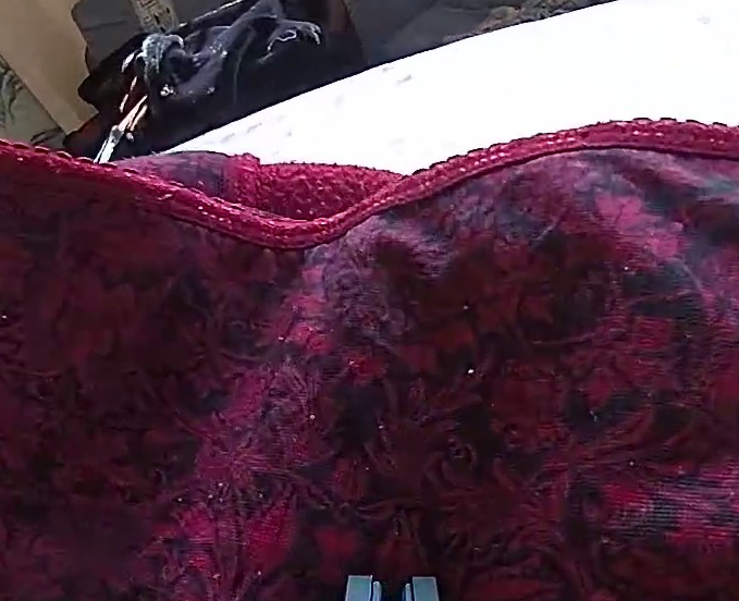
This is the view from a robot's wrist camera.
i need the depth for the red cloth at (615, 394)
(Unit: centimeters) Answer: 10.6
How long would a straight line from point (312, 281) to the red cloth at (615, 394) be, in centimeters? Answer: 7.5
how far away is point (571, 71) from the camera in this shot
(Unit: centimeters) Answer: 29.5
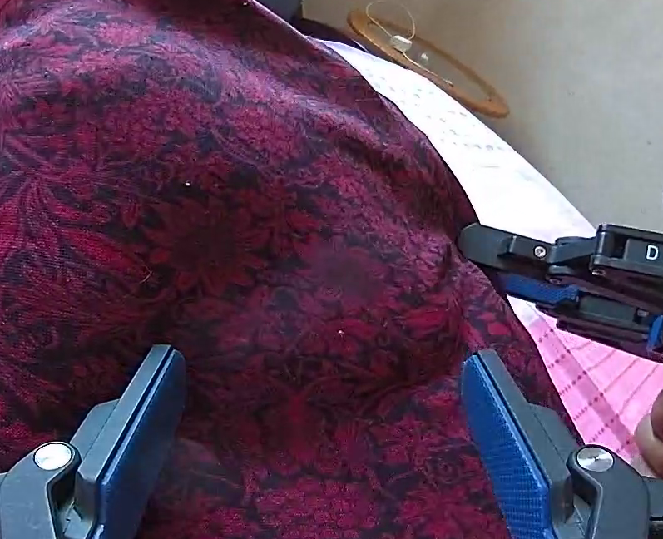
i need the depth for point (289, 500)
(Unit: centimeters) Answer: 13.7
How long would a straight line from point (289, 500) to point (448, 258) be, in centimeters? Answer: 10.8
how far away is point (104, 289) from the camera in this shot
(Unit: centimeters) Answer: 12.4
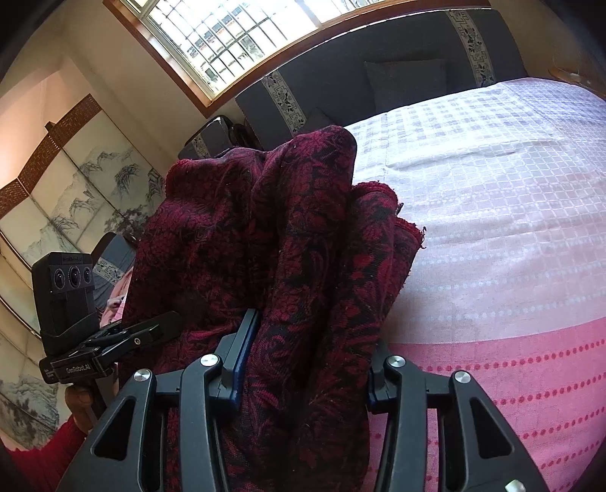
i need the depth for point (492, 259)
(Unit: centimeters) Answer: 11.1
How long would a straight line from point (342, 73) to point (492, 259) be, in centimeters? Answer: 109.7
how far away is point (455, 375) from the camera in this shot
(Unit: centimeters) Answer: 6.1
